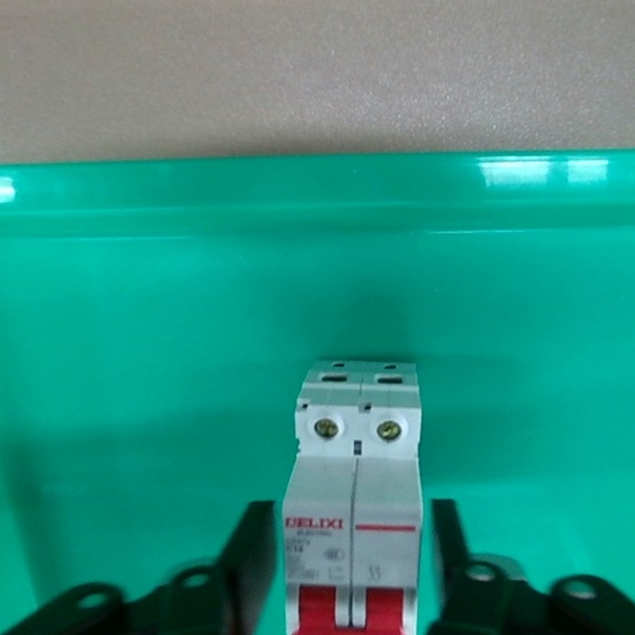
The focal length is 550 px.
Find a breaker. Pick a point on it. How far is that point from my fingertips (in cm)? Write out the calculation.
Where the fingertips would meet: at (351, 527), depth ≈ 16.4 cm
Breaker: at (353, 483), depth ≈ 14.5 cm
Forward = object depth - fingertip depth = 14.5 - 16.4 = -1.9 cm
Right of the fingertips ≈ 0.2 cm
Down from the fingertips ≈ -1.8 cm
Straight-line distance = √(forward² + right² + down²) = √((-1.9)² + 0.2² + (-1.8)²) = 2.6 cm
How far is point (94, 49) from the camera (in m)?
0.163
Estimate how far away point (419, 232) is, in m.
0.177
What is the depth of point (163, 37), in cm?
16.1
